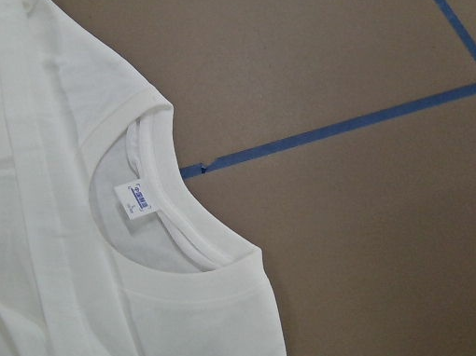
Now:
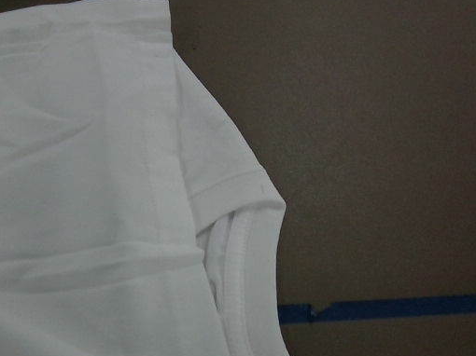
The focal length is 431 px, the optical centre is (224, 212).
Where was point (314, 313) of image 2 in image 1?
[204, 167]
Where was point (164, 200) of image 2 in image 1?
[90, 122]
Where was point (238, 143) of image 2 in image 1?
[132, 74]
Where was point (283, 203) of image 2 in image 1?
[170, 105]
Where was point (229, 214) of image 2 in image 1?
[136, 120]
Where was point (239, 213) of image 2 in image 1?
[143, 118]
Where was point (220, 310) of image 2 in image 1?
[142, 178]
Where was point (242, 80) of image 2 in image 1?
[126, 31]
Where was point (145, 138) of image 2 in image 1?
[66, 85]
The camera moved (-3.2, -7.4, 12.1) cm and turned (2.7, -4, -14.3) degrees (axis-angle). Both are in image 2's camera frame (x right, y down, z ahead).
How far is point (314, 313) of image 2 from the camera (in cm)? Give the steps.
Same point in image 1: (204, 167)
Lens distortion: small
Corrected for the turn = (204, 167) rotated by (-2.7, 4, 14.3) degrees = (243, 187)
Parallax in y = 187 − 313 = -126 px
Pixels from centre = 187 − 212 = -25 px
Depth = (focal length × move down − pixels from centre × move ahead) / parallax = (431 × (-7.4) − (-25) × 12.1) / (-126) = (-3189.4 − (-302.5)) / (-126) = -2886.9 / (-126) = 22.9 cm
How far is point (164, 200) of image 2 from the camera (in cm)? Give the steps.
Same point in image 1: (90, 122)
Lens distortion: small
Corrected for the turn = (90, 122) rotated by (-2.7, 4, 14.3) degrees = (146, 118)
Parallax in y = 118 − 200 = -82 px
Pixels from centre = 118 − 212 = -94 px
Depth = (focal length × move down − pixels from centre × move ahead) / parallax = (431 × (-7.4) − (-94) × 12.1) / (-82) = (-3189.4 − (-1137.4)) / (-82) = -2052 / (-82) = 25.0 cm
